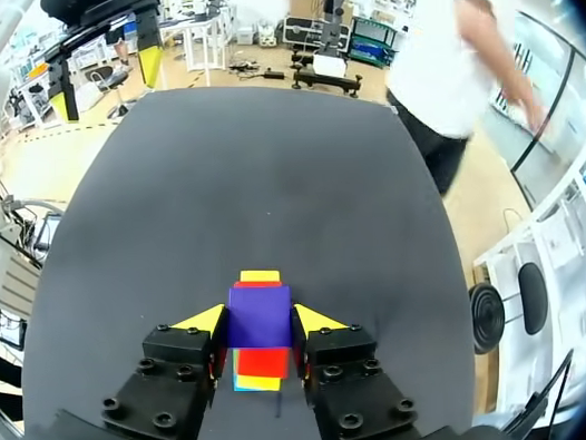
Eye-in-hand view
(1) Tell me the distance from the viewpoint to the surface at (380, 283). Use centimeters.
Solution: Around 28.1 cm.
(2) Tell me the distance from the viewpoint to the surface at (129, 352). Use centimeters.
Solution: Around 18.7 cm.
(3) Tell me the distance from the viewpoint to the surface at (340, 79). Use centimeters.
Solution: Around 191.3 cm.
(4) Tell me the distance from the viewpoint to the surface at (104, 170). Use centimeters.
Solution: Around 31.9 cm.
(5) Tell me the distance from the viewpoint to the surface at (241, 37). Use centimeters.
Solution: Around 270.6 cm.
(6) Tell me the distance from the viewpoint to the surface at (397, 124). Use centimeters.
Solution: Around 50.1 cm.
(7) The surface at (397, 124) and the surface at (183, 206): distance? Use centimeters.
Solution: Around 50.3 cm.
